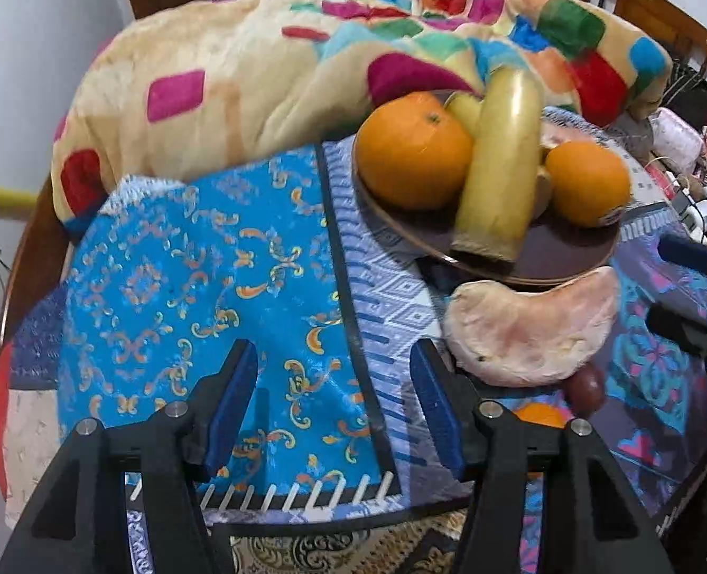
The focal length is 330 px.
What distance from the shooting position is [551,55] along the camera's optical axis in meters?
0.399

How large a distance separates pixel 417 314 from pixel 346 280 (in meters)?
0.041

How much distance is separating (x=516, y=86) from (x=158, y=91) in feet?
1.486

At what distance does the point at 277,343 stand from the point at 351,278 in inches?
2.03

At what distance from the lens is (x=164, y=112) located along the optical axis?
33.6 centimetres

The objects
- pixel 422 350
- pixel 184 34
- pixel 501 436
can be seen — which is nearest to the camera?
pixel 501 436

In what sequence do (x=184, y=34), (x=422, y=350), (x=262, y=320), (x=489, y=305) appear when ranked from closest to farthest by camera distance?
(x=422, y=350)
(x=489, y=305)
(x=262, y=320)
(x=184, y=34)

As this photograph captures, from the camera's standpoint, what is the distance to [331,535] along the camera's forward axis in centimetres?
10.9

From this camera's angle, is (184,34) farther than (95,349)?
Yes

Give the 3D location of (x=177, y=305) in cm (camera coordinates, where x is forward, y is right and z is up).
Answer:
(16.7, -10.1, -1.2)

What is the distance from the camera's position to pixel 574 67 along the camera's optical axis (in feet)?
1.329

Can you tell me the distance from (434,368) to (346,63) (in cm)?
36.9

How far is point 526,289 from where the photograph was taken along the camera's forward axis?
14.6 cm

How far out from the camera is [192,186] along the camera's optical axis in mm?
207

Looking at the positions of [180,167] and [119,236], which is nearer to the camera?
[119,236]

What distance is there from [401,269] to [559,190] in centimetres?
10.7

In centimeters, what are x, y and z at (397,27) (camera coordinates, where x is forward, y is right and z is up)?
(45.1, 9.0, 47.3)

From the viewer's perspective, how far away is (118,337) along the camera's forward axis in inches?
6.11

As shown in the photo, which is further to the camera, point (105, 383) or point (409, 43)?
point (409, 43)

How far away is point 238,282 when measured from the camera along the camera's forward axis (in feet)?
0.528

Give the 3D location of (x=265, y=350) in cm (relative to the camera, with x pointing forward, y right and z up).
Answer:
(14.8, -4.1, -3.1)

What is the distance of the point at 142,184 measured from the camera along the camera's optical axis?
0.899 ft

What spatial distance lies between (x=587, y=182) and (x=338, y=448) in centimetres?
18.8
